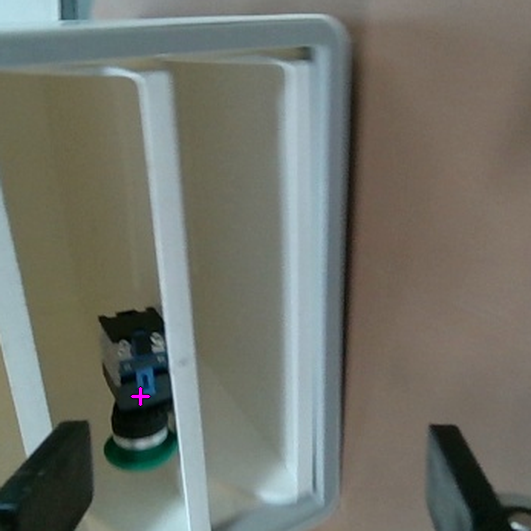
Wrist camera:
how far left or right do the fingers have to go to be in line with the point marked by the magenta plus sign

3 inches left

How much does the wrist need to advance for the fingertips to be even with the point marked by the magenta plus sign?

5 inches

